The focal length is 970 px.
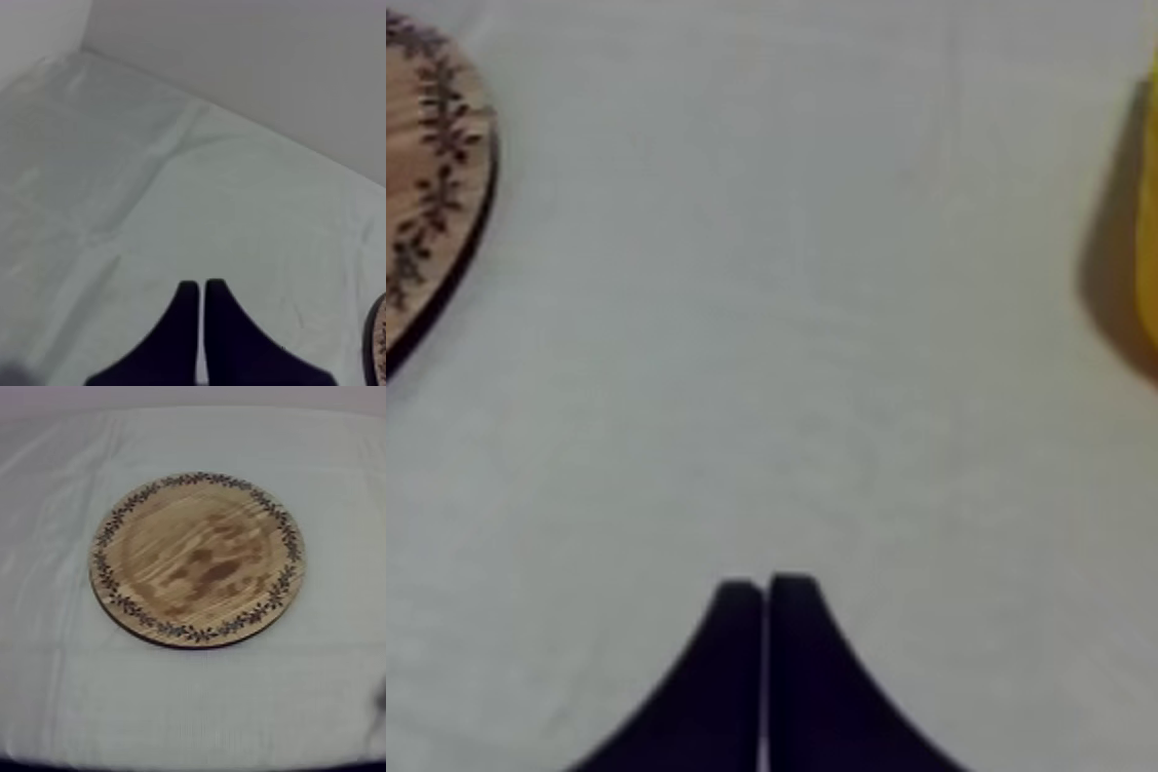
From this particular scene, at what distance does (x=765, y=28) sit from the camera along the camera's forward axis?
42.7 centimetres

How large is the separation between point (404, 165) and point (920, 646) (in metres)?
0.264

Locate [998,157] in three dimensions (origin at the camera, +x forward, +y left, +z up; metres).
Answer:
(0.381, -0.092, 0.094)

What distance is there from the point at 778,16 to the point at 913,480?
0.252 m

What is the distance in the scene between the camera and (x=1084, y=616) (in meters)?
0.265

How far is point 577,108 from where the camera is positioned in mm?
388

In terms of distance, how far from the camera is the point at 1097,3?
46.2 centimetres

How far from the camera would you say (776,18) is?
17.05 inches

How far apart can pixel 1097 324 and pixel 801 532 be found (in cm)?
13.6

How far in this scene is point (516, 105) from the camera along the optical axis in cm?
38.9

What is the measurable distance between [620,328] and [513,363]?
3.8 cm

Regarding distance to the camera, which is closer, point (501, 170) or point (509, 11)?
point (501, 170)

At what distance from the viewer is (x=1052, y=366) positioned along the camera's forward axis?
0.318m

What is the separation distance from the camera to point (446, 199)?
0.342 metres

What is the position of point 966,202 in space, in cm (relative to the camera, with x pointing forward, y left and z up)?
(36.4, -7.4, 7.1)

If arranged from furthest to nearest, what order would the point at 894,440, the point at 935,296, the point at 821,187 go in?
1. the point at 821,187
2. the point at 935,296
3. the point at 894,440

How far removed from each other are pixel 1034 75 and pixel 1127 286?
130 millimetres

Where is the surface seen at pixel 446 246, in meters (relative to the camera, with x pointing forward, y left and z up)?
(0.326, 0.115, 0.049)

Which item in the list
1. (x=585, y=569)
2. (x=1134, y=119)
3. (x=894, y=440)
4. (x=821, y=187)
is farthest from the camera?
(x=1134, y=119)

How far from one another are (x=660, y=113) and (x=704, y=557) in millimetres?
200

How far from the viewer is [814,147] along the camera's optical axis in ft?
1.238

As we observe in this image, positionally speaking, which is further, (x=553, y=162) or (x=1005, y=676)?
(x=553, y=162)

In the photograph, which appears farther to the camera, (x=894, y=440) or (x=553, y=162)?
(x=553, y=162)
